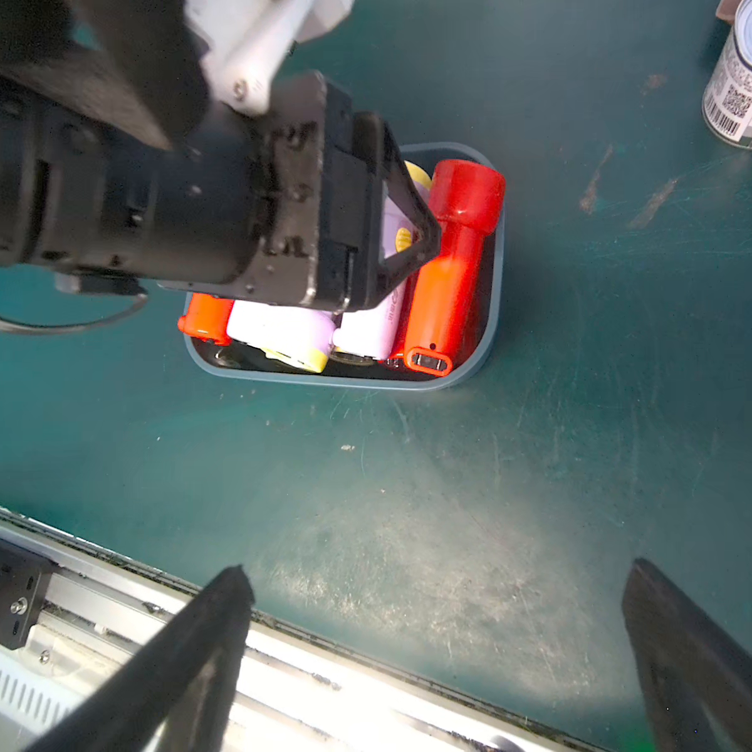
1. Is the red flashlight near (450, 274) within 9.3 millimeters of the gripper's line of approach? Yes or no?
no
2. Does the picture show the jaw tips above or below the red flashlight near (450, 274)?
In the picture, the jaw tips are below the red flashlight near (450, 274).
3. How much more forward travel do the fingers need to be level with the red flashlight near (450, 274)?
It's 19 centimeters.
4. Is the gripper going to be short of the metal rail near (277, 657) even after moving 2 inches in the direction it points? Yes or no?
yes
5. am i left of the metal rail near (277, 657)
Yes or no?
no
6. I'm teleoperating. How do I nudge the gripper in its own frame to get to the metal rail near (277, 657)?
Move 11 centimeters to the left, 24 centimeters down and 13 centimeters forward.
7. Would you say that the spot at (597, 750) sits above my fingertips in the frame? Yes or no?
No.
